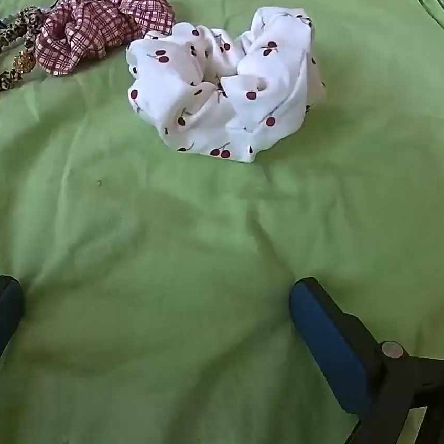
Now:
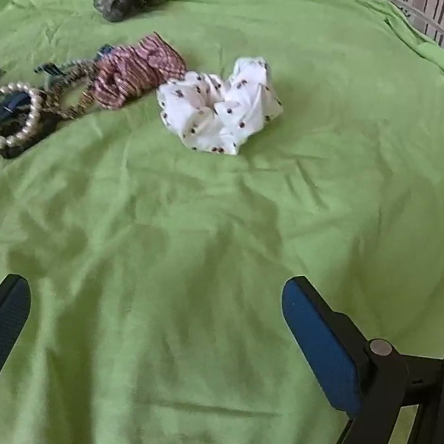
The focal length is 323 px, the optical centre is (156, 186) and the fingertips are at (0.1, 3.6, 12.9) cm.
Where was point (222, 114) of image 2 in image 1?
[235, 97]
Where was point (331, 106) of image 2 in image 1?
[373, 92]
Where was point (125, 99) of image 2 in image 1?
[78, 60]
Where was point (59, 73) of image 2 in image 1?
[1, 25]
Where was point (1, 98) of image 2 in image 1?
out of view
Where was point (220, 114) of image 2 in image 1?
[232, 97]
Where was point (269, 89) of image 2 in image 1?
[314, 61]
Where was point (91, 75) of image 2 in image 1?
[34, 26]
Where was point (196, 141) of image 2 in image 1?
[186, 139]
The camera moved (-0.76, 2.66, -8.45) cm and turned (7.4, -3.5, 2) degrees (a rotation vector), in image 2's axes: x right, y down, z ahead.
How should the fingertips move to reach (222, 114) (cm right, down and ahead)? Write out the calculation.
In image 1: (235, 97)
Lens distortion: small
Without the rotation = (235, 97) rotated by (-7.4, 3.5, -2) degrees = (251, 137)
Parallax in x = 251 − 222 = 29 px
Pixels from centre = 251 − 156 = 95 px
Depth = (focal length × move right − pixels from centre × move ahead) / parallax = (323 × (-0.76) − 95 × (-8.45)) / 29 = (-245.48 − (-802.75)) / 29 = 557.27 / 29 = 19.2 cm
Right of the camera ≈ 4.1 cm
Down from the camera ≈ -4.5 cm
Offset = (right, down, depth) − fingertips = (4.1, -4.5, 19.2) − (0.1, 3.6, 12.9) = (4.0, -8.1, 6.3) cm
Would the fingertips close on that exact spot? no
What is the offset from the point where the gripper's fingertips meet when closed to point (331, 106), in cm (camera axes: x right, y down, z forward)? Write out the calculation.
In image 1: (373, 92)
Lens distortion: too large to triangulate
Estimated depth ≈ 24.0 cm
Right of the camera ≈ 14.9 cm
Down from the camera ≈ -6.8 cm
Offset = (right, down, depth) − fingertips = (14.9, -6.8, 24.0) − (0.1, 3.6, 12.9) = (14.8, -10.4, 11.1) cm
Would the fingertips close on that exact spot? no
